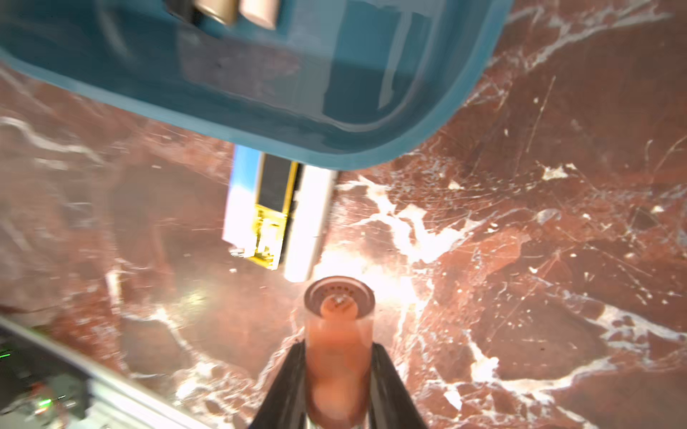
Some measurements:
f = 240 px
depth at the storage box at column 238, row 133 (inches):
4.0
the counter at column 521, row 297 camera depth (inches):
6.0
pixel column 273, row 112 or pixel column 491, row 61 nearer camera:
pixel column 491, row 61
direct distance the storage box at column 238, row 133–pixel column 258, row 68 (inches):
3.0
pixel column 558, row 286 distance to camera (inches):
5.7
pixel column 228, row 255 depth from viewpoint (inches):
7.8
